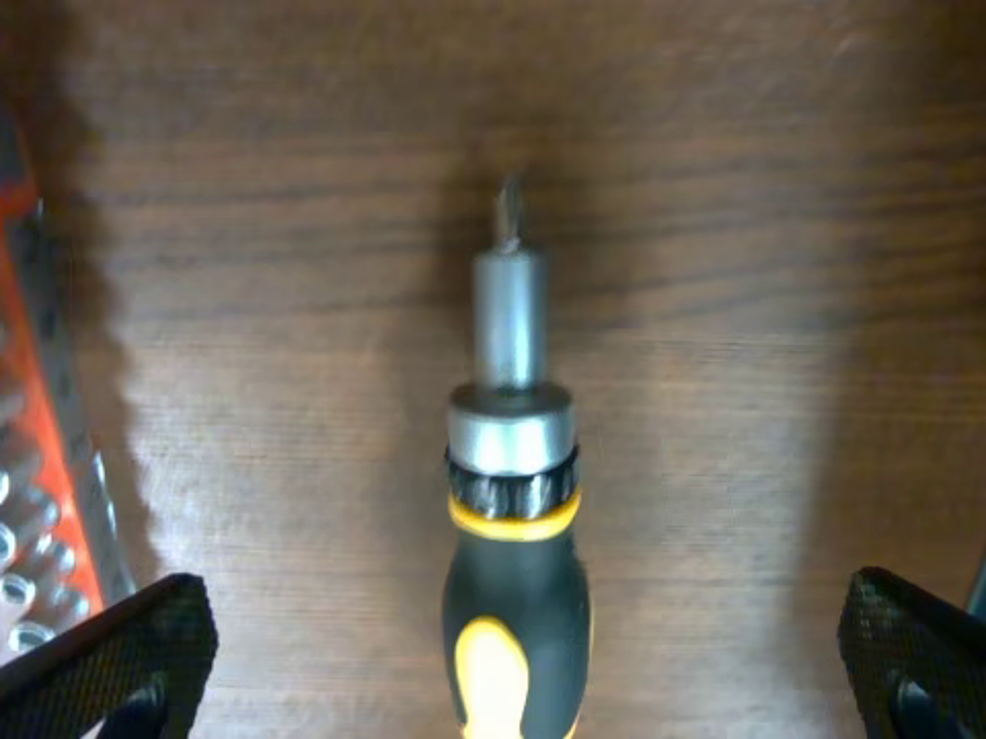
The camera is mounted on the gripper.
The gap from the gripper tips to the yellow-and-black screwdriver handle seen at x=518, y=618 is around 1.0 inches.
